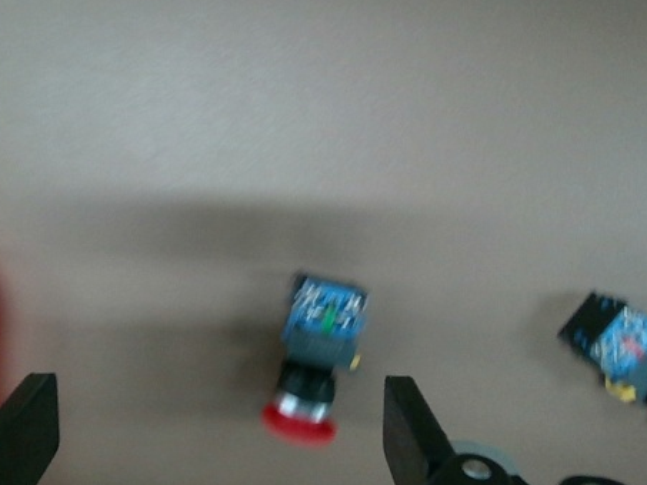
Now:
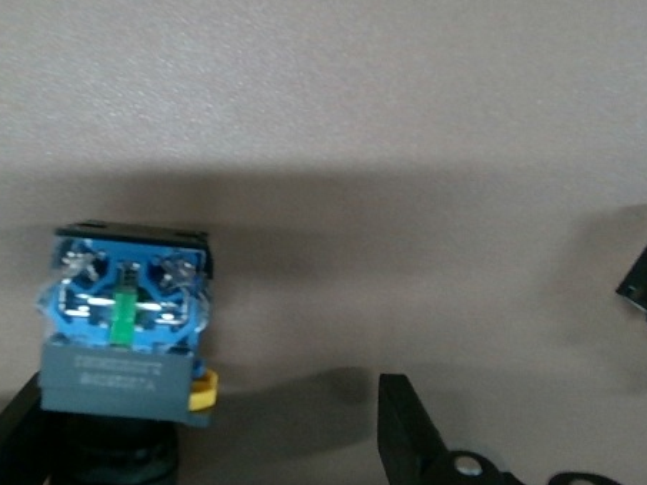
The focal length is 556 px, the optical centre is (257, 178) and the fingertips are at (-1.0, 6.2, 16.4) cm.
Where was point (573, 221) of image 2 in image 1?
[538, 297]
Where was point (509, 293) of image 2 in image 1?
[502, 329]
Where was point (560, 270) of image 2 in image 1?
[529, 321]
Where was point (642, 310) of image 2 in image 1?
[568, 346]
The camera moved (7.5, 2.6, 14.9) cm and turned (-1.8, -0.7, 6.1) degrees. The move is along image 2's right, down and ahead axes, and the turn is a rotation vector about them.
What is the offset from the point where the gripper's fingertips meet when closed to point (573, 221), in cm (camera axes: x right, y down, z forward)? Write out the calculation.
Match in image 1: (538, 297)
Lens distortion: small
Corrected for the turn = (538, 297) rotated by (1.8, 0.7, -6.1) degrees = (555, 249)
Disparity in y = 249 − 221 = 28 px
Pixels from centre = 249 − 178 = 71 px
Depth = (focal length × move down − pixels from centre × move ahead) ÷ disparity = (556 × 2.6 − 71 × 14.9) ÷ 28 = (1445.6 − 1057.9) ÷ 28 = 387.7 ÷ 28 = 13.8 cm
Right of the camera = (x − centre x) × depth ÷ focal length = (573 − 257) × 13.8 ÷ 556 = 7.8 cm
Down from the camera = (y − centre y) × depth ÷ focal length = (221 − 178) × 13.8 ÷ 556 = 1.1 cm
Offset = (right, down, depth) − fingertips = (7.8, 1.1, 13.8) − (-1.0, 6.2, 16.4) = (8.8, -5.1, -2.6) cm
Would closing now pinch that exact spot? no
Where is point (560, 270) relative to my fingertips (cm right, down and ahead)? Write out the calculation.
Match in image 1: (529, 321)
Lens distortion: small
Corrected for the turn = (529, 321) rotated by (1.8, 0.7, -6.1) degrees = (548, 273)
Disparity in x = 548 − 560 = -12 px
Pixels from centre = 548 − 257 = 291 px
Depth = (focal length × move right − pixels from centre × move ahead) ÷ disparity = (556 × 7.5 − 291 × 14.9) ÷ (-12) = (4170 − 4335.9) ÷ (-12) = -165.9 ÷ (-12) = 13.8 cm
Right of the camera = (x − centre x) × depth ÷ focal length = (560 − 257) × 13.8 ÷ 556 = 7.5 cm
Down from the camera = (y − centre y) × depth ÷ focal length = (270 − 178) × 13.8 ÷ 556 = 2.3 cm
Offset = (right, down, depth) − fingertips = (7.5, 2.3, 13.8) − (-1.0, 6.2, 16.4) = (8.5, -3.9, -2.6) cm
Would closing now pinch that exact spot? no
